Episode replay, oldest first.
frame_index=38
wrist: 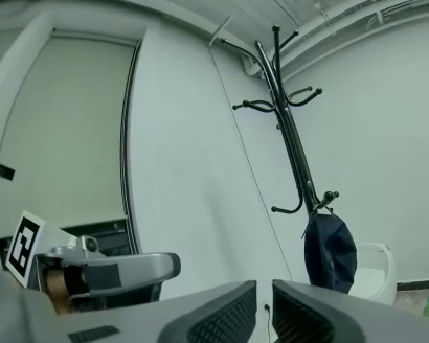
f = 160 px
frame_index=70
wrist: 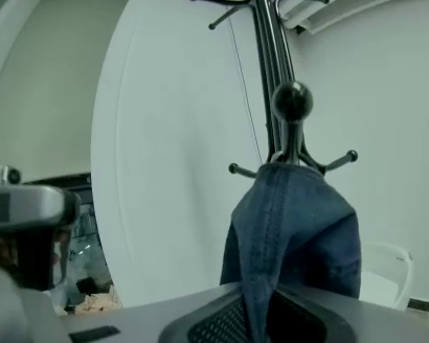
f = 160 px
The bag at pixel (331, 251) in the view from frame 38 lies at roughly 25.1 cm from the camera.
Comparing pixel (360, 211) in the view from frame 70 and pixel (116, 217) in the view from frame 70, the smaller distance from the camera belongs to pixel (116, 217) in the view from frame 70.
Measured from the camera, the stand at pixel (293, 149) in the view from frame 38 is 44.0 cm away.
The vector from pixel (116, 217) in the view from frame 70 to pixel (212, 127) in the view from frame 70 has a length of 58.9 cm.
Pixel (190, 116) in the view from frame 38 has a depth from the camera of 105.1 cm.
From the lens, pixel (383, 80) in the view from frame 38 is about 86.0 cm away.
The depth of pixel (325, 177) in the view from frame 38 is 132.5 cm.
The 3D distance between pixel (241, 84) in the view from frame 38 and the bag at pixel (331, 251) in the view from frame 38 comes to 165.4 cm.
